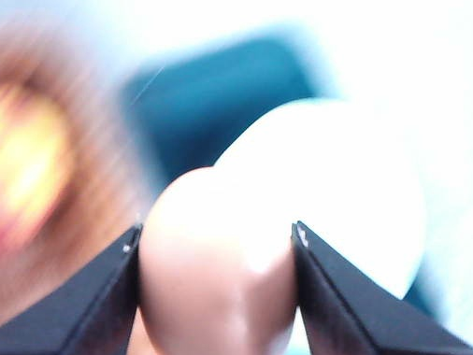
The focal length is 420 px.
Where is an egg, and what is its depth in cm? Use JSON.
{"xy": [216, 260], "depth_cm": 10.2}
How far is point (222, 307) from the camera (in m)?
0.10
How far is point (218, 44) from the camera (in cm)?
37.2
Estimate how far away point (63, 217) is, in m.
0.27
